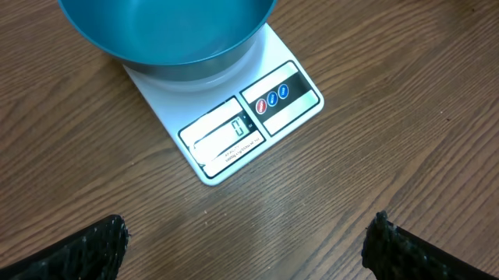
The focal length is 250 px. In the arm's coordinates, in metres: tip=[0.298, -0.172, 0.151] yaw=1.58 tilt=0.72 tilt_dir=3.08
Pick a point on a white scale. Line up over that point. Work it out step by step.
White scale: pixel (228, 113)
Where the gripper would land: (238, 216)
Gap right in the image ~ -0.013 m
Gap up in the image ~ 0.098 m
Image right, in the arm's axes = (cos(yaw), sin(yaw)) = (cos(1.58), sin(1.58)) = (-0.009, 1.000)
Image up, in the arm's axes = (-sin(yaw), cos(yaw)) = (-1.000, -0.009)
Move = gap right * image right + gap up * image up = -0.013 * (-0.009, 1.000) + 0.098 * (-1.000, -0.009) = (-0.098, -0.014) m
Target = tip + move = (0.298, -0.172) + (-0.098, -0.014) = (0.200, -0.186) m
Distance to move = sqrt((-0.098)**2 + (-0.014)**2) = 0.099 m
Already lined up (within 0.02 m)? 0.099 >= 0.02, so no
